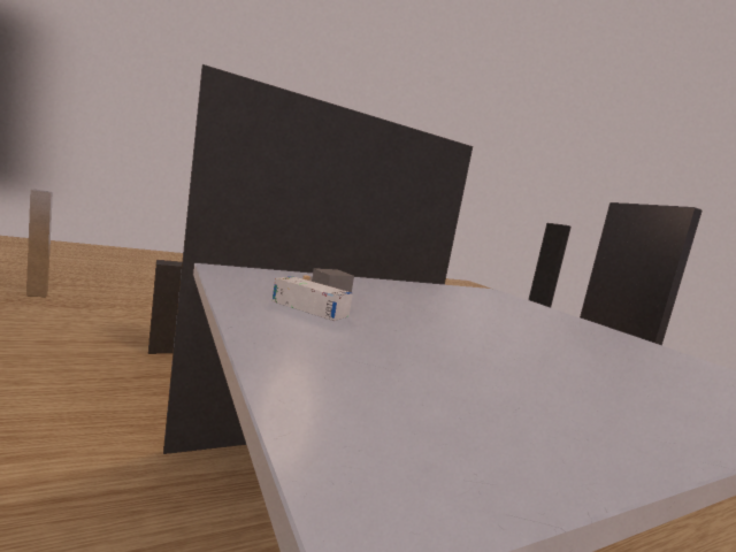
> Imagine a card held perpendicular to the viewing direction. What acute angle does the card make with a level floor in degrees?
81
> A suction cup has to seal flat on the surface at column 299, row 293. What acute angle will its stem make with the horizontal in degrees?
0
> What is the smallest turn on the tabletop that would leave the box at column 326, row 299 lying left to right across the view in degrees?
27
